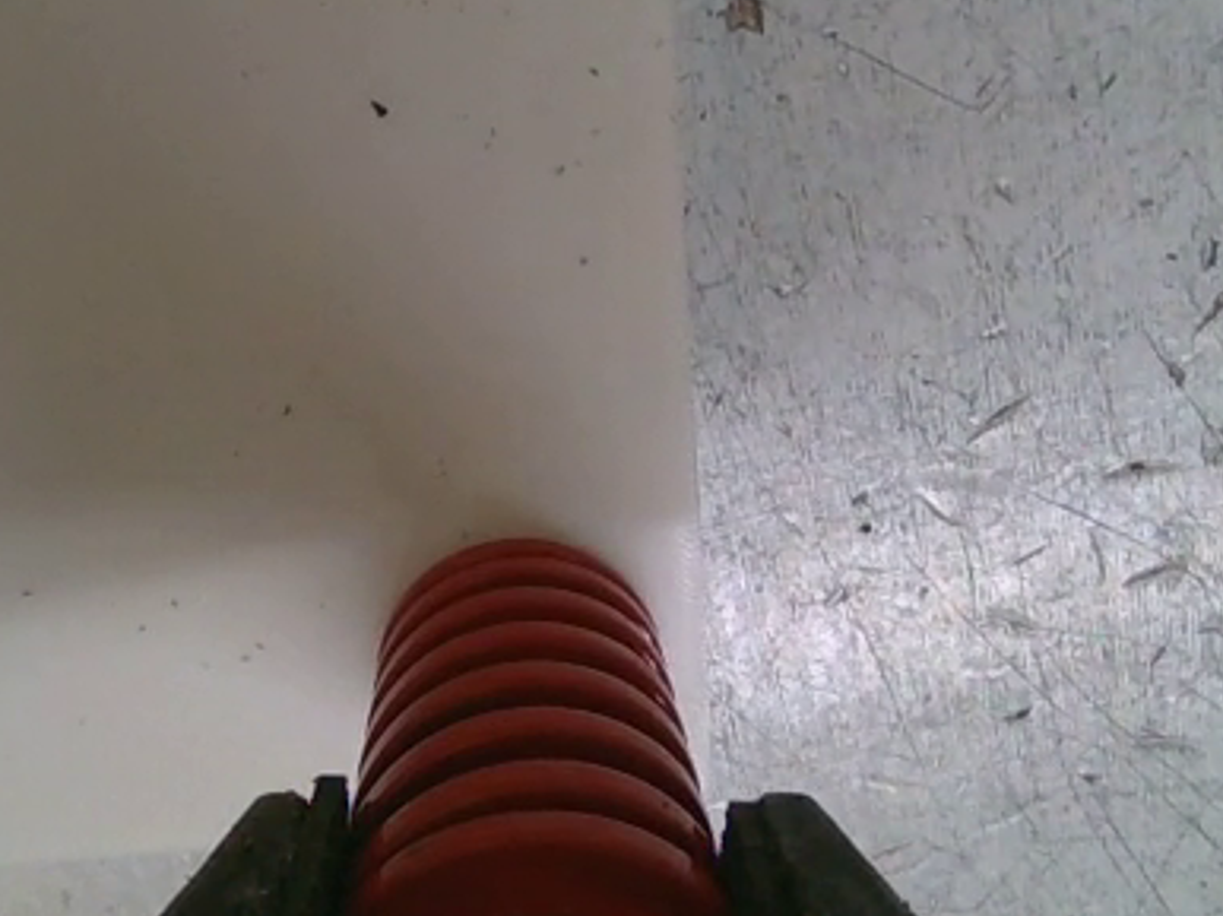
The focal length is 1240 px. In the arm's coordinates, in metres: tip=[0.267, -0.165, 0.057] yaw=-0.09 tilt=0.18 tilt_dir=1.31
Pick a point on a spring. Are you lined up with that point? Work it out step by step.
Spring: pixel (527, 797)
Where the gripper would land: (551, 868)
Offset right in the picture ≈ -0.002 m
Offset up in the picture ≈ 0.009 m
Picture right, in the arm's axes = (cos(yaw), sin(yaw)) = (cos(-0.09), sin(-0.09)) = (0.996, -0.090)
Picture up, in the arm's axes = (-sin(yaw), cos(yaw)) = (0.090, 0.996)
Move = offset right × picture right + offset up × picture up = -0.002 × (0.996, -0.090) + 0.009 × (0.090, 0.996) = (-0.001, 0.009) m
New position = tip + move = (0.267, -0.165) + (-0.001, 0.009) = (0.266, -0.156) m
Distance to move = √((-0.001)² + 0.009²) = 0.009 m
Lined up (within 0.02 m)? 0.009 < 0.02, so yes
